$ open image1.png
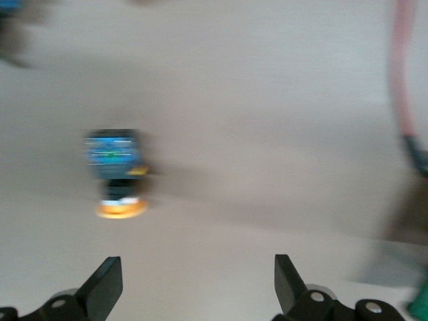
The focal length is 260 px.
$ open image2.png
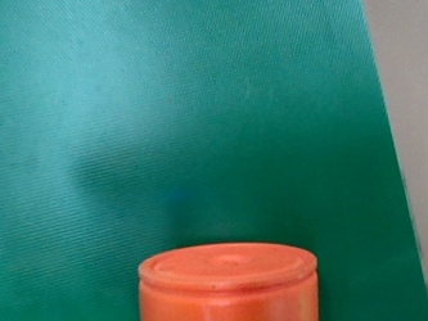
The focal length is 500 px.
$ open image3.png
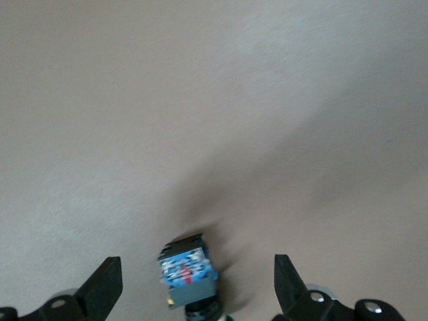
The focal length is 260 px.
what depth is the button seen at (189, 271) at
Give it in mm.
From where the picture was taken, the button seen at (189, 271) is about 185 millimeters away.

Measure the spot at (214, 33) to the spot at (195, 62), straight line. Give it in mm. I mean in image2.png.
A straight line from the spot at (214, 33) to the spot at (195, 62) would be 11 millimeters long.

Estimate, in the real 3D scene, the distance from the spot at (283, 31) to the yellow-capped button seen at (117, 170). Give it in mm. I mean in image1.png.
A straight line from the spot at (283, 31) to the yellow-capped button seen at (117, 170) would be 184 millimeters long.

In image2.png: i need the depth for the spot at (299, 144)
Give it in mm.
The z-distance from the camera to the spot at (299, 144) is 164 millimeters.

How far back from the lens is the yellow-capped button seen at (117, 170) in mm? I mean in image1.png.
Judging by eye, the yellow-capped button seen at (117, 170) is 224 millimeters from the camera.

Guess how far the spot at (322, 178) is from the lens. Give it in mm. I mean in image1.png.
Looking through the camera, the spot at (322, 178) is about 276 millimeters away.

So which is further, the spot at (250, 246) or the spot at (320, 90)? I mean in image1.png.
Measured from the camera, the farther of the spot at (250, 246) and the spot at (320, 90) is the spot at (250, 246).

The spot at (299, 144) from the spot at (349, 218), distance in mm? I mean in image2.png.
distance from the spot at (299, 144) to the spot at (349, 218) is roughly 30 millimeters

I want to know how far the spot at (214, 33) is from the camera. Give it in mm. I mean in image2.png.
The distance from the camera to the spot at (214, 33) is 162 millimeters.

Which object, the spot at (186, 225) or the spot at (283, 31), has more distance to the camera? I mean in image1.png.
Measured from the camera, the farther of the spot at (186, 225) and the spot at (283, 31) is the spot at (186, 225).

